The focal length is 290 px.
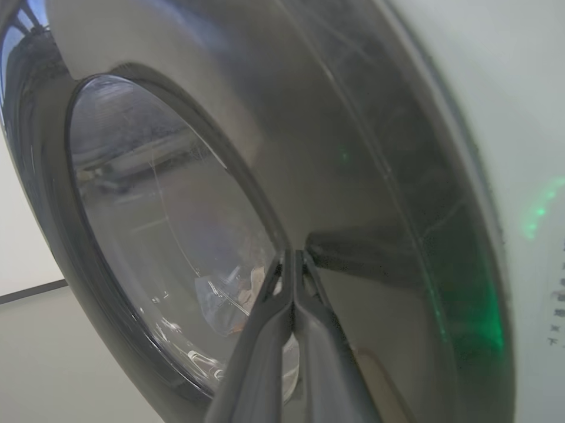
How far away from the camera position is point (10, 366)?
32.38 inches

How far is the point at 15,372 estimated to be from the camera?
2.649 feet

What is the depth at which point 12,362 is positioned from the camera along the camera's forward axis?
836mm

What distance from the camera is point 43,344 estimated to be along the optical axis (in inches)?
35.29

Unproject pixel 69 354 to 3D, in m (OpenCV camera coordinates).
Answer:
(-0.645, 0.434, 0.852)

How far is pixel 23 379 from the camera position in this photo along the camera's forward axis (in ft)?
2.564

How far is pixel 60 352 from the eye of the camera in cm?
85.5

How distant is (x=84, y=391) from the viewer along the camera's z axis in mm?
710

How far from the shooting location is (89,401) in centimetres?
67.5

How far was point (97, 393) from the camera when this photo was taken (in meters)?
0.693

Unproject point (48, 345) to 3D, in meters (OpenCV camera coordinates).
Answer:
(-0.744, 0.426, 0.892)
